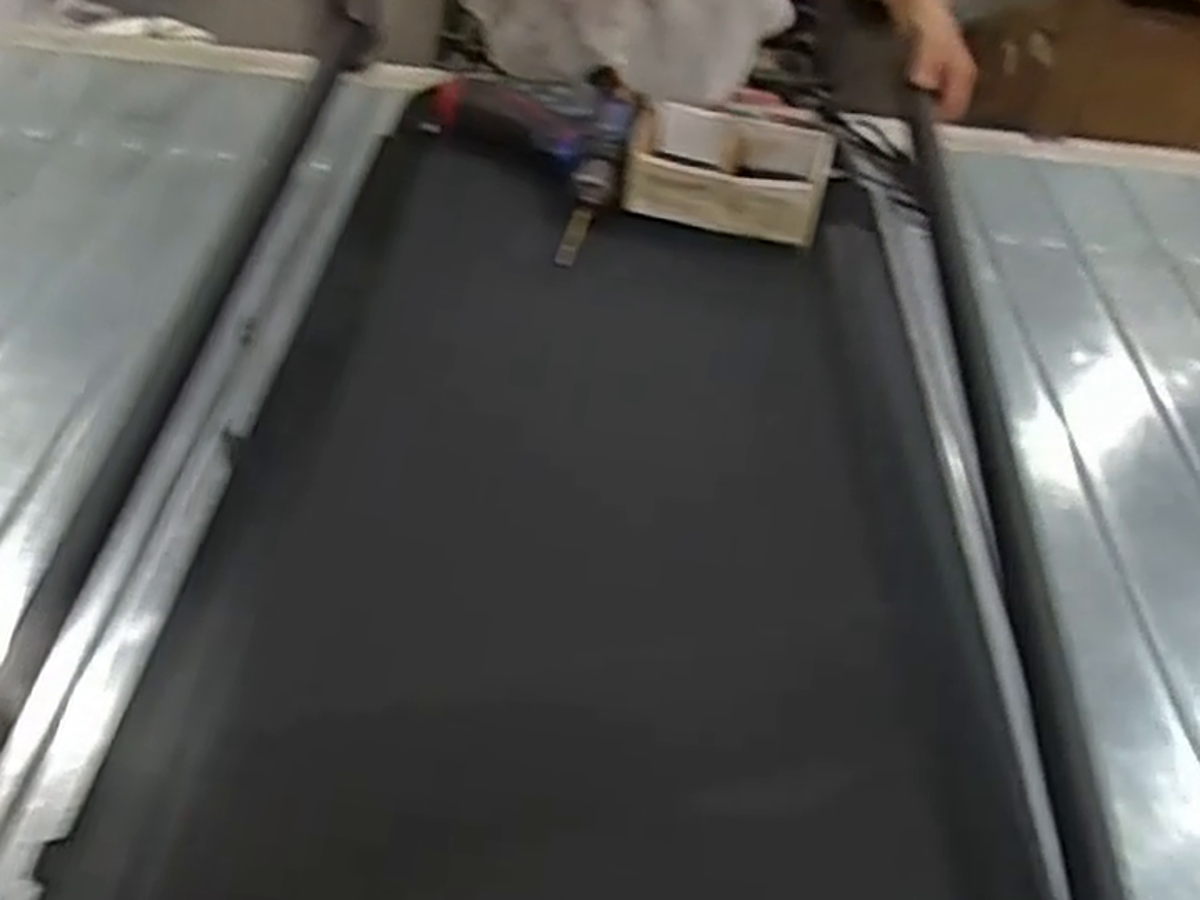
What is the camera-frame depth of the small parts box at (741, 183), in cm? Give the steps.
Opposite edges: (627, 148), (824, 193)
Real span across the view ≈ 18.8 cm
Span in pixels = √((824 − 627)² + (193 − 148)²) = 202 px
Focal length ≈ 1140 px
Distance = focal length × real span / span in pixels = 1140 × 18.8 / 202 = 106.1 cm
